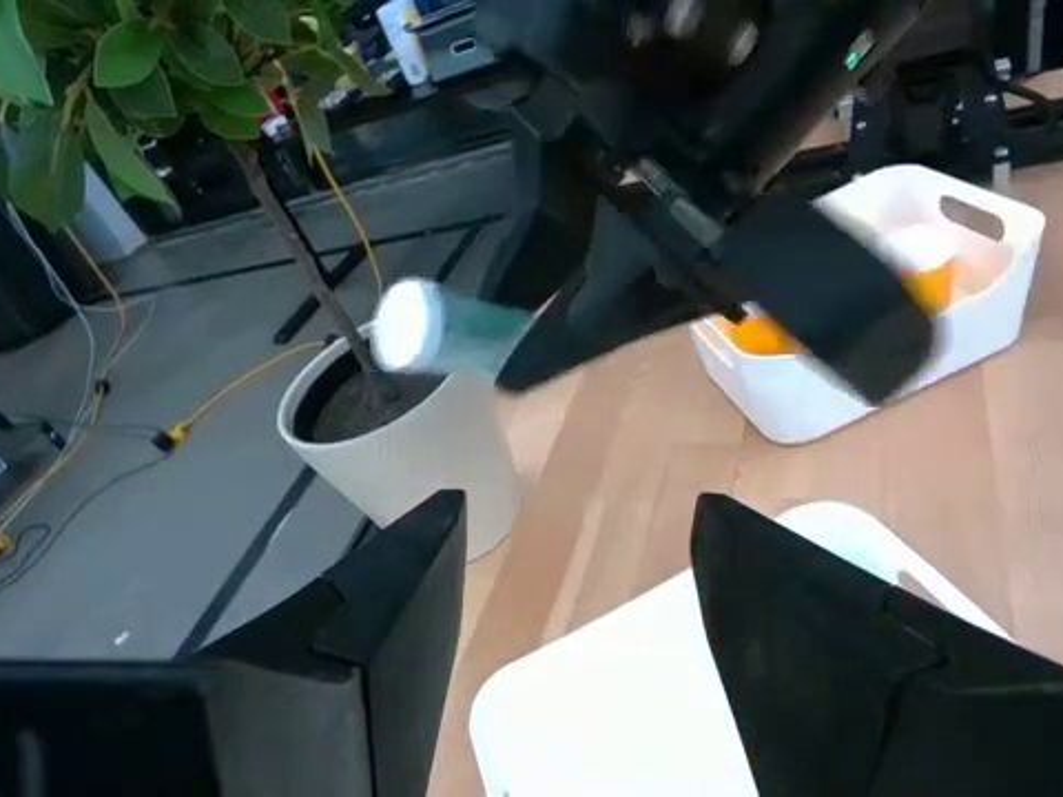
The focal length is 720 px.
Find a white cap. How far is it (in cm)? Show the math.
Pixel: (410, 306)
Edges: (407, 280), (407, 370)
Apparent size = 370 - 280 = 90 px
Physical size ≈ 2.6 cm
Distance from the camera = focal length × physical size / apparent size = 720 × 2.6 / 90 = 20.8 cm
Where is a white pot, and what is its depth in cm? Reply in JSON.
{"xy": [439, 450], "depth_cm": 42.3}
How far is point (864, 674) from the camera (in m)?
0.063
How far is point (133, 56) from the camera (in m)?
0.242
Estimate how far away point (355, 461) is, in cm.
41.0
